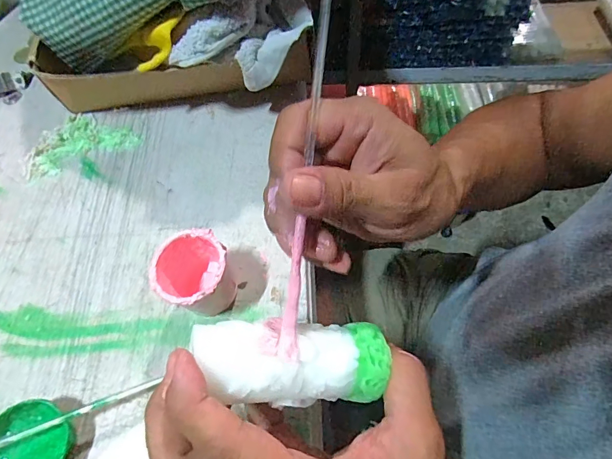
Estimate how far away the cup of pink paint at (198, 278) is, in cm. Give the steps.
Endpoints: (149, 282), (236, 282)
True span ≈ 6.4 cm
Span in the image = 236 − 149 = 87 px
Focal length ≈ 390 px
Depth = focal length × true span / span in the image = 390 × 6.4 / 87 = 28.7 cm
